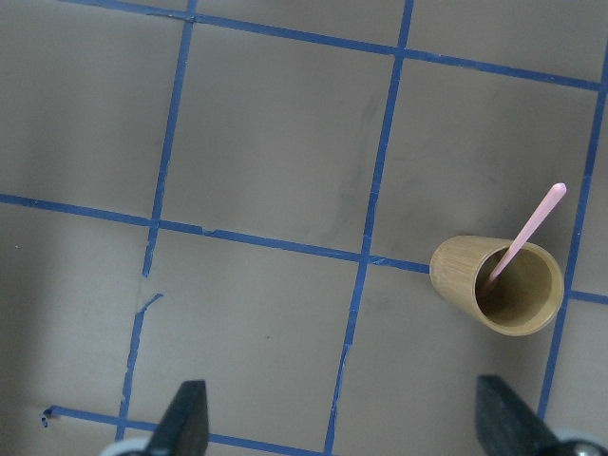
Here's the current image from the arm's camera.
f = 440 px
what is distance between the surface at (460, 370) and the surface at (457, 425)
A: 3.9 centimeters B: 6.5 centimeters

B

Would the surface at (457, 425) be more than 20 centimeters from the camera in this shot?
A: Yes B: No

A

From this vantage point, how far off is the surface at (313, 89)?
A: 14.3 centimeters B: 26.7 centimeters C: 93.1 centimeters D: 49.8 centimeters

D

